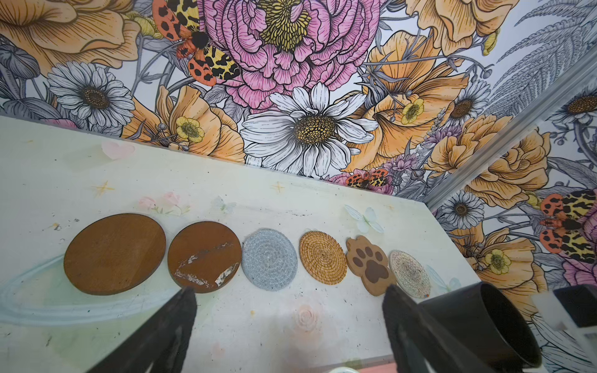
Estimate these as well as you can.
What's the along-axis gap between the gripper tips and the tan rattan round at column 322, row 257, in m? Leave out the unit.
0.248

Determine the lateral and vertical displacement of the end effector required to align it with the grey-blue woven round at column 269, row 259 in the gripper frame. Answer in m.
left by 0.035, down by 0.195

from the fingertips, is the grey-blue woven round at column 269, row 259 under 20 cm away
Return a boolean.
false

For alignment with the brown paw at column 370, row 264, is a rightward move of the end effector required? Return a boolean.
true

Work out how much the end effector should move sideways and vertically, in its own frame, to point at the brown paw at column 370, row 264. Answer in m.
right by 0.177, down by 0.270

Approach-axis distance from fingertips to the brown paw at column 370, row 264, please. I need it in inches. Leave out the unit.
10.4

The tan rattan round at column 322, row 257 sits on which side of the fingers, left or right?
right

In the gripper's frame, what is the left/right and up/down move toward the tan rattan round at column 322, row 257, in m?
right by 0.066, down by 0.230

